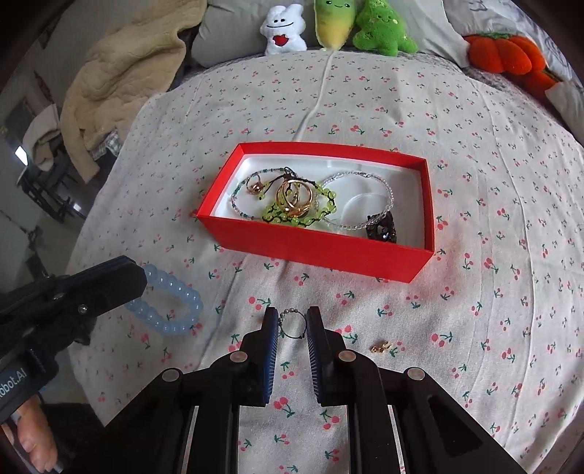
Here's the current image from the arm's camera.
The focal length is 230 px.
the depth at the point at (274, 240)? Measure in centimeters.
16.9
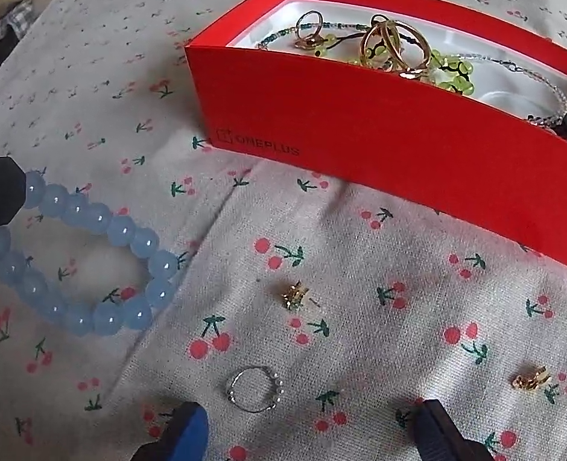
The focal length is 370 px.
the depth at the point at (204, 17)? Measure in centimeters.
25.9
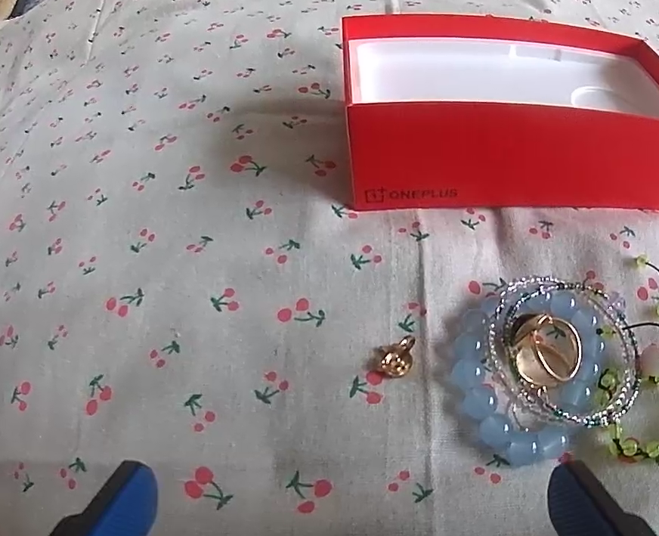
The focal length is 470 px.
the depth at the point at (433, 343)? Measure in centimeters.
16.7
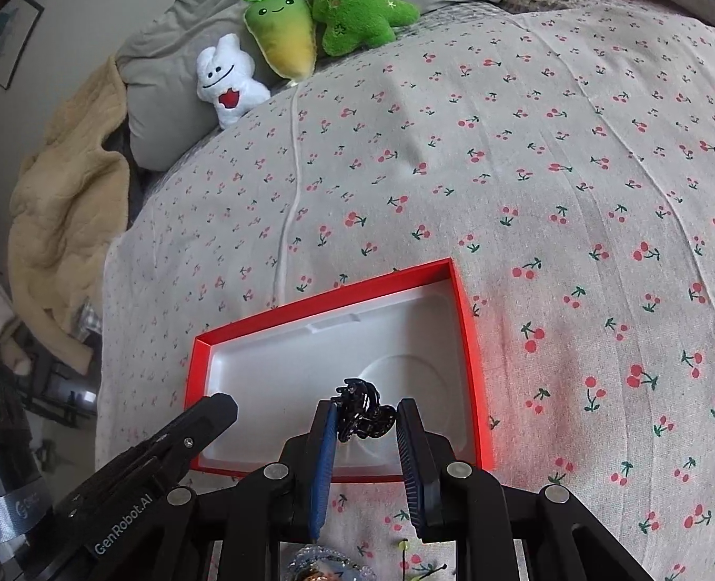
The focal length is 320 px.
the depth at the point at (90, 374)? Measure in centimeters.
90.7
